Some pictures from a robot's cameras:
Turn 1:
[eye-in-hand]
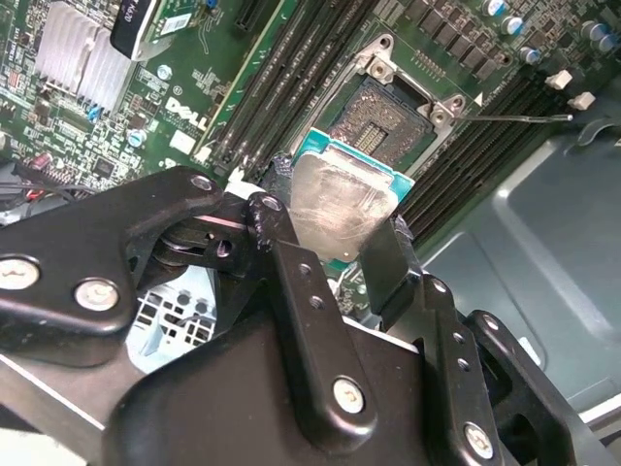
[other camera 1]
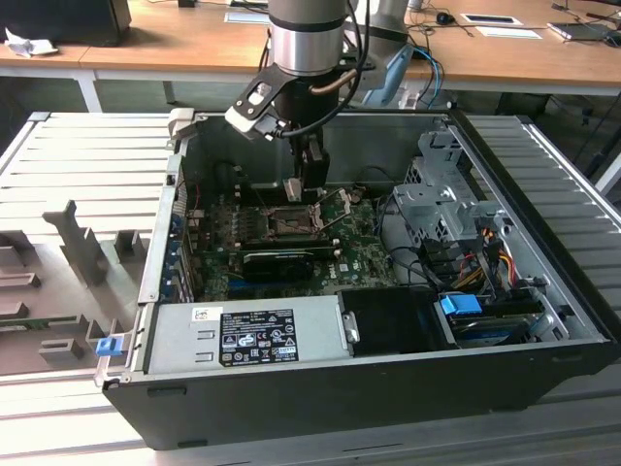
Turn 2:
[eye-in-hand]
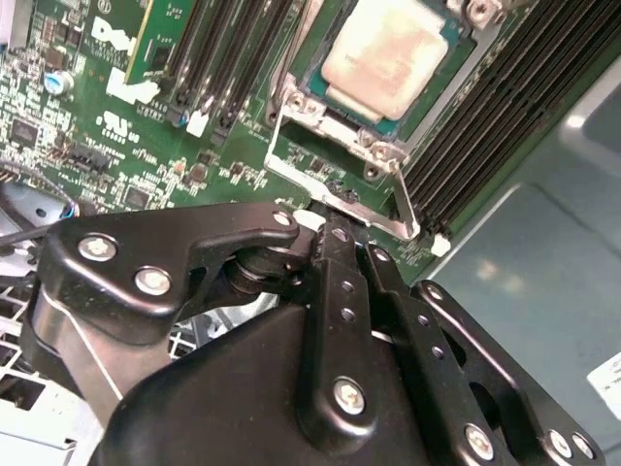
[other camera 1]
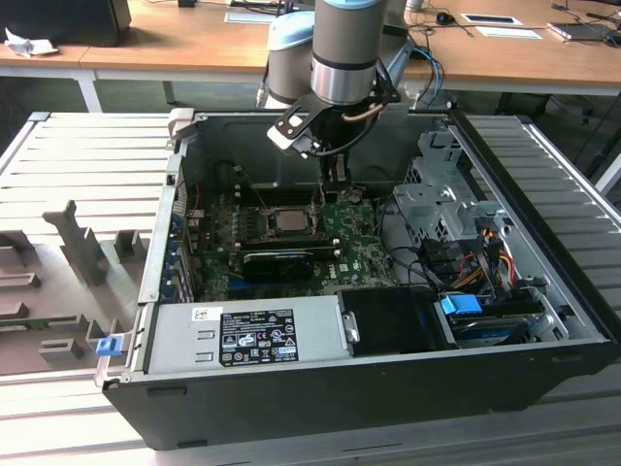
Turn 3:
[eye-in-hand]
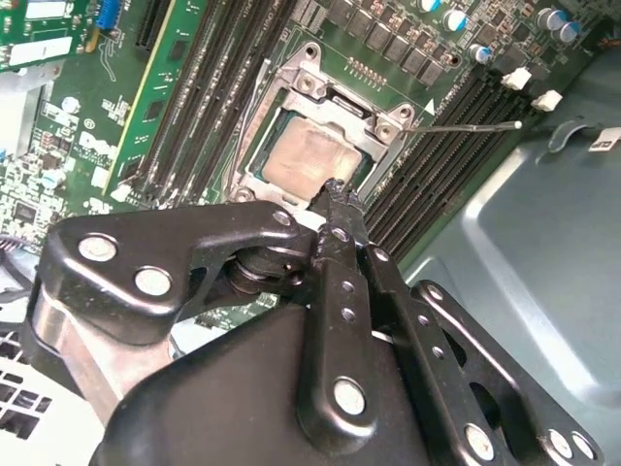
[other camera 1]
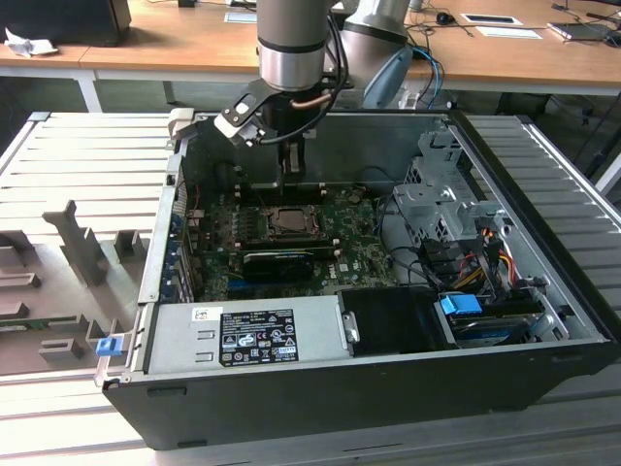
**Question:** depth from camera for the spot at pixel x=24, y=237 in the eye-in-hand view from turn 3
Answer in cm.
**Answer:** 23.5 cm or so.

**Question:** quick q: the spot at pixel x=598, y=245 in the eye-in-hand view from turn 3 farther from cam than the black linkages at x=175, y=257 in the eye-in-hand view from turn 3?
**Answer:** yes

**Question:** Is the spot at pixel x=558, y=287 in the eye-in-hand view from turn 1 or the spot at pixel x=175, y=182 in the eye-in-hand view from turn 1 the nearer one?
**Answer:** the spot at pixel x=175, y=182 in the eye-in-hand view from turn 1

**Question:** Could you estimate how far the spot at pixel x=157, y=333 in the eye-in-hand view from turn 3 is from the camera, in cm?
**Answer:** About 6.8 cm.

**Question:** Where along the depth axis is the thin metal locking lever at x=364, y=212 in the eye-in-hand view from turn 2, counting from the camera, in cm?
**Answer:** Looks like 15.1 cm.

